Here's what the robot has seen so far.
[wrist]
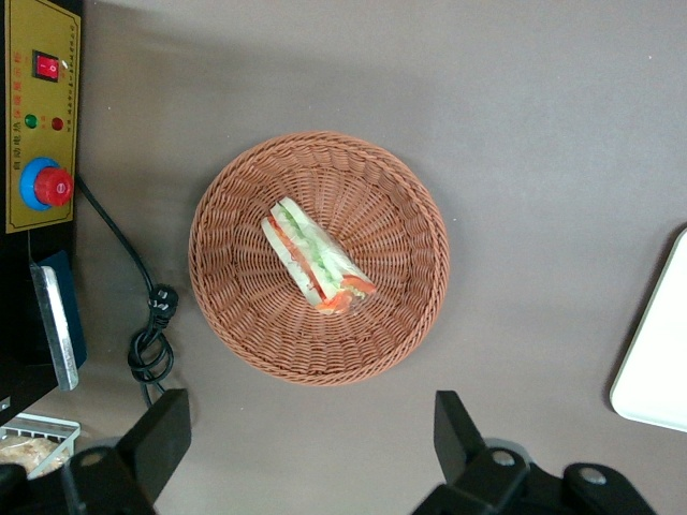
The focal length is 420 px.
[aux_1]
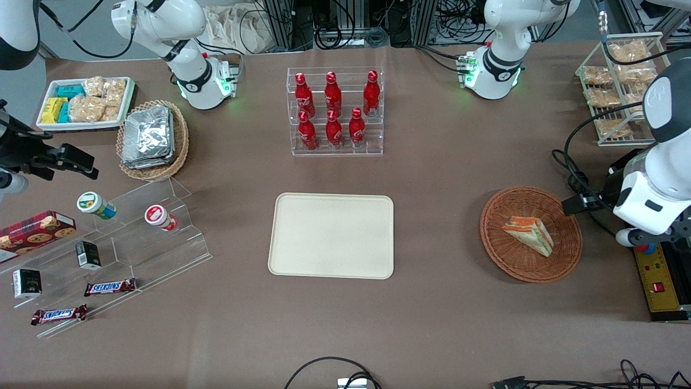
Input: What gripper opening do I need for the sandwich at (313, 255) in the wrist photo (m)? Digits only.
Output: 0.059
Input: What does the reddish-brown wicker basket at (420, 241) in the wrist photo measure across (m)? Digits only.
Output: 0.291
